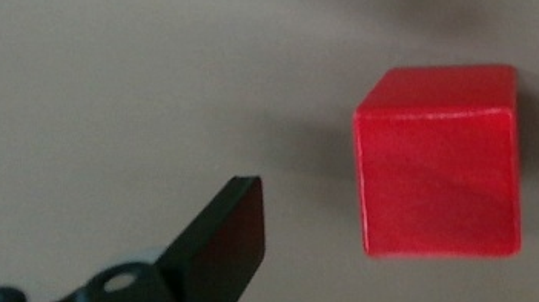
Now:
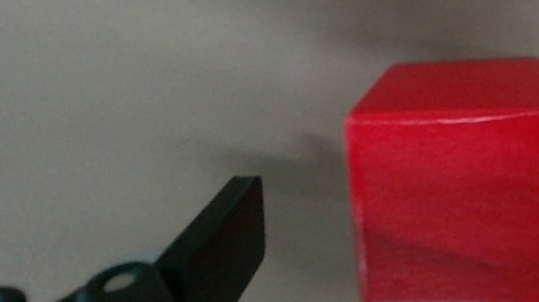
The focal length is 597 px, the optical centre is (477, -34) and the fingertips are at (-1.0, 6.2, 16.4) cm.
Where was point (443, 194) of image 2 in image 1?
[427, 172]
